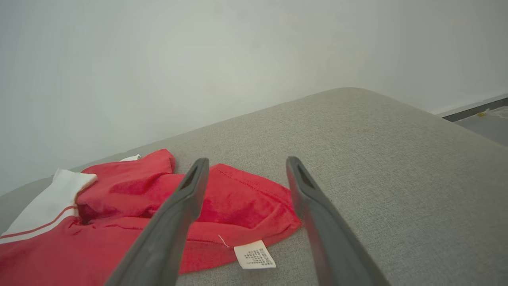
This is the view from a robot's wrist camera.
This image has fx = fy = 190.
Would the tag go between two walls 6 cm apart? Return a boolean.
true

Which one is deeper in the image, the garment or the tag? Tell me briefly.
I think the garment.

